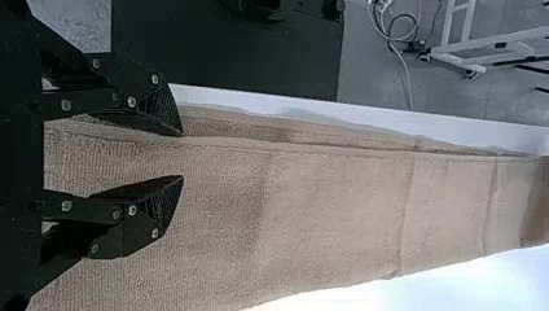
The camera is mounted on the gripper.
### Estimate the camera's range to the towel at (337, 207).
Approx. 300 mm

### Ranking the spot at pixel (387, 93) and the spot at pixel (425, 213) by distance from the camera, which comes out farther?
The spot at pixel (387, 93)

### For the spot at pixel (96, 51) and the spot at pixel (323, 200), which is farther from the camera?
The spot at pixel (96, 51)

